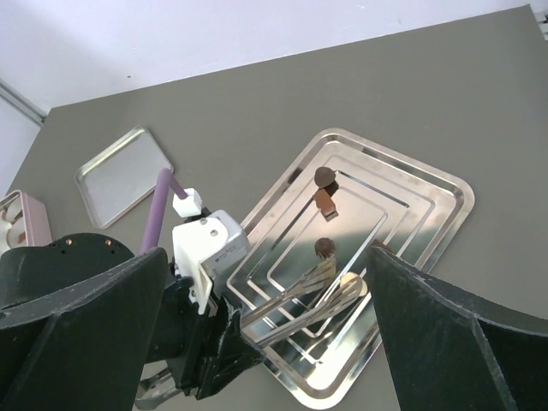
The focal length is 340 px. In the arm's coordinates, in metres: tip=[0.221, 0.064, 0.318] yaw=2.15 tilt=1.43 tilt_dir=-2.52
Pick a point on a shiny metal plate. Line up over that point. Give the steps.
Shiny metal plate: pixel (392, 199)
Spot straight below the gripper: (347, 354)
Error right in the picture ≈ 0.086 m
Error up in the picture ≈ 0.199 m
Picture right, in the arm's axes = (cos(yaw), sin(yaw)) = (cos(2.15), sin(2.15)) = (-0.547, 0.837)
Picture up, in the arm's axes = (-sin(yaw), cos(yaw)) = (-0.837, -0.547)
Move = error right × picture right + error up × picture up = 0.086 × (-0.547, 0.837) + 0.199 × (-0.837, -0.547) = (-0.214, -0.037) m
Goal = tip + move = (0.221, 0.064) + (-0.214, -0.037) = (0.007, 0.027) m
Length of the move = √((-0.214)² + (-0.037)²) = 0.217 m
Lined up before moving (within 0.02 m)? 0.217 ≥ 0.02, so no
